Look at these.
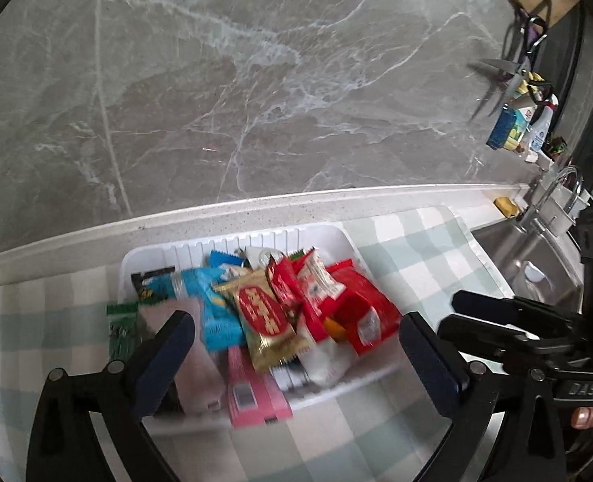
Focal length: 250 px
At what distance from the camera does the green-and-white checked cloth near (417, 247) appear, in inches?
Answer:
14.5 inches
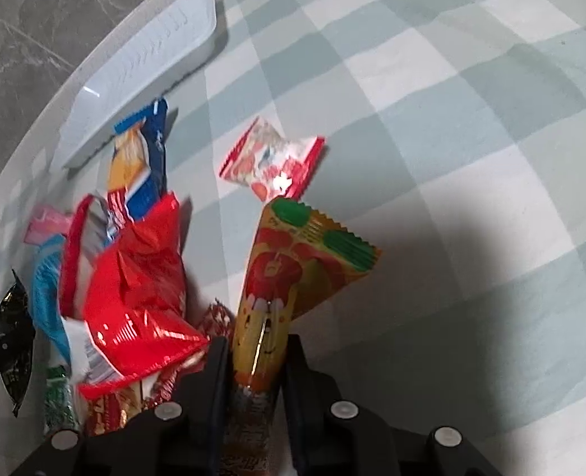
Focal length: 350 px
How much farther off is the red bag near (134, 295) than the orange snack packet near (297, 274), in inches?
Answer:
1.7 inches
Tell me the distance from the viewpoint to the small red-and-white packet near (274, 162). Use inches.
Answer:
6.8 inches
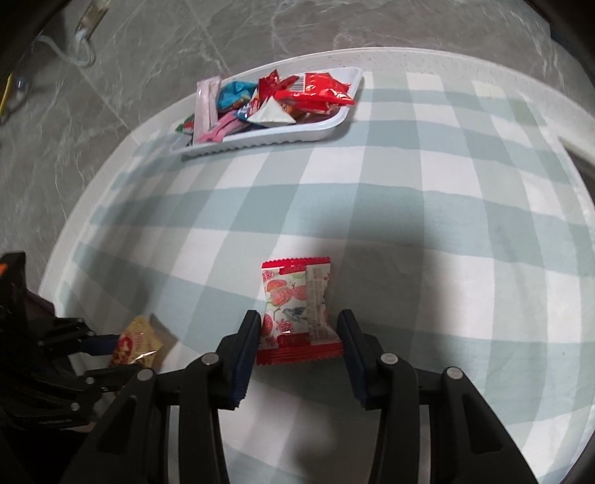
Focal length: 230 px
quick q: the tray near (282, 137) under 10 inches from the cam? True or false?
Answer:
true
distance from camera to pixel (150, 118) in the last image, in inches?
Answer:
18.1 inches
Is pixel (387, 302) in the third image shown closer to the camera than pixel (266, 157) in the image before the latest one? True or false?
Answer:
true
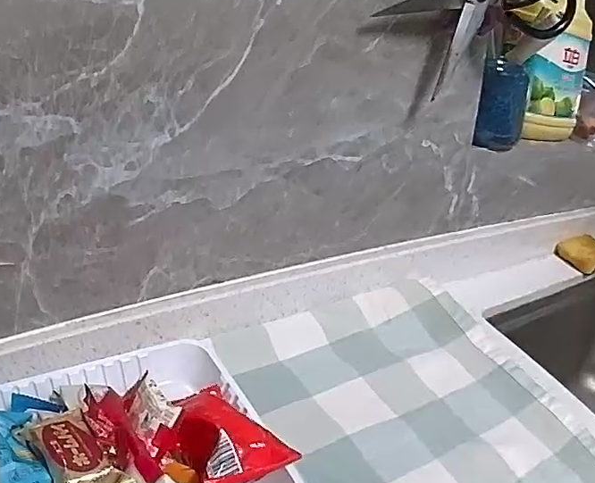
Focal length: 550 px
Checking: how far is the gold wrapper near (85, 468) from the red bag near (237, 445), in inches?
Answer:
3.8 inches
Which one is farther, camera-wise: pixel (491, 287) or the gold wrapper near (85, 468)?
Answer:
pixel (491, 287)
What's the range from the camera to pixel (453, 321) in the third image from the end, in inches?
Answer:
4.7 inches
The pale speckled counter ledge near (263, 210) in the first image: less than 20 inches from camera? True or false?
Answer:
true
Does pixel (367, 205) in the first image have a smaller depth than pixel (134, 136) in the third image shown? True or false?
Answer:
true
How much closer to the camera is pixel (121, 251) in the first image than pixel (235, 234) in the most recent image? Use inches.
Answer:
9.8 inches
